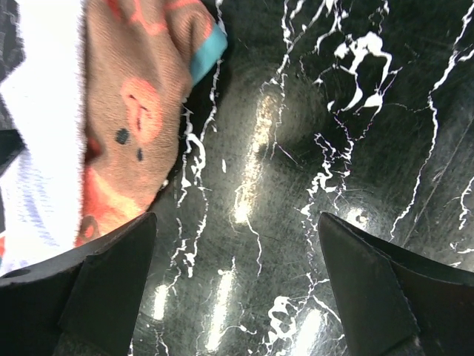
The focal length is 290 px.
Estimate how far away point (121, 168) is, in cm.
21.3
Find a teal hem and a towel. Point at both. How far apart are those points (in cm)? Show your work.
Teal hem: at (209, 52), depth ≈ 18.1 cm
Towel: at (101, 85), depth ≈ 18.8 cm
Difference across the image ≈ 7.4 cm
Depth difference = 18.8 - 18.1 = 0.7 cm
Distance = sqrt(difference across the image^2 + depth difference^2) = sqrt(7.4^2 + 0.7^2) = 7.4 cm
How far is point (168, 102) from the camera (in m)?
0.169
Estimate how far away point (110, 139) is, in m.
0.203
